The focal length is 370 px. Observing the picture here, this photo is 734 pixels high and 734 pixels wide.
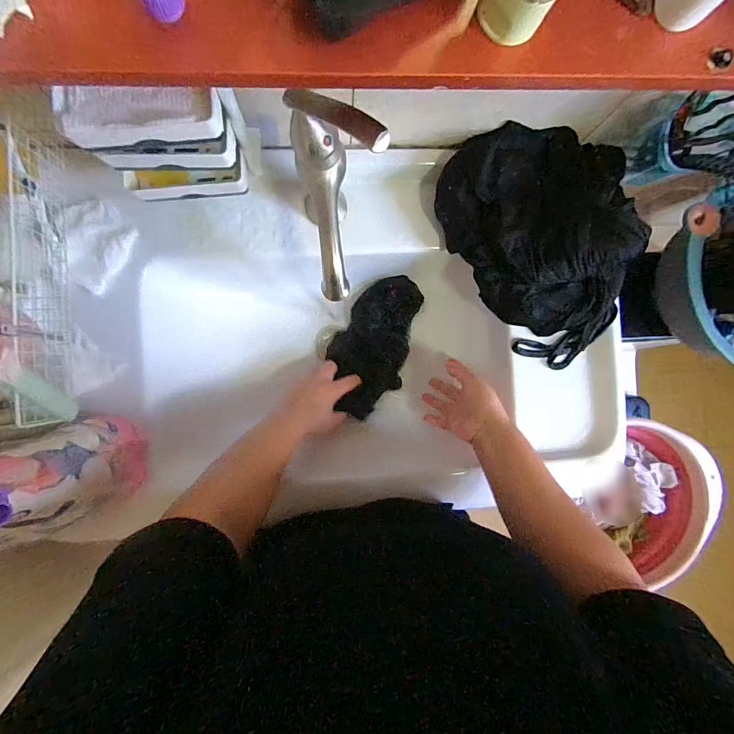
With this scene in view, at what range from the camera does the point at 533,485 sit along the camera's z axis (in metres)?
0.41

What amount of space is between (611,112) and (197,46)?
17.82 inches

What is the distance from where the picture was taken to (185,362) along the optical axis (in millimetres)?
523

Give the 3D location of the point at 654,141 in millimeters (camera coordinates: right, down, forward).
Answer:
(342, -268, 443)

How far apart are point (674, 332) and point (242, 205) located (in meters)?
0.71

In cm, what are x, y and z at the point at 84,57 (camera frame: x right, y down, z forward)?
(-14.9, -16.3, 19.6)

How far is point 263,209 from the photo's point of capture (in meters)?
0.48

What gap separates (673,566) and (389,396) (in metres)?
0.78

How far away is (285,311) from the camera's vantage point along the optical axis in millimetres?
603

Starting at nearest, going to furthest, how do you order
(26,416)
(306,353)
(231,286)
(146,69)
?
(146,69), (26,416), (231,286), (306,353)

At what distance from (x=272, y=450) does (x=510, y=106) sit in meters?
0.48

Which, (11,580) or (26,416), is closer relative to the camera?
(26,416)

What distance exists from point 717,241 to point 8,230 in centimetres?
85.7

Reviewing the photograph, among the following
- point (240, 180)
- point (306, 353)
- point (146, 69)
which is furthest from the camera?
point (306, 353)

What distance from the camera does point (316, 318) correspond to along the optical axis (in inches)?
24.24

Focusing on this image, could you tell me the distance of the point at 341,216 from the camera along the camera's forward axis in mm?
492

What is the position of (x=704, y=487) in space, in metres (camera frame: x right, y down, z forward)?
(0.710, 0.252, 0.781)

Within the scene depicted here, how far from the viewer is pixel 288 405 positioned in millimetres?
481

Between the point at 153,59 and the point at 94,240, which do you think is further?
the point at 94,240

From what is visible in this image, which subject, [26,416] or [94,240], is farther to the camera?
[94,240]

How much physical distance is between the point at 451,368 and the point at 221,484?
0.32 meters

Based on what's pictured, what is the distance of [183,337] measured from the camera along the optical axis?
521mm

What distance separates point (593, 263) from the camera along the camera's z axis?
1.441 ft
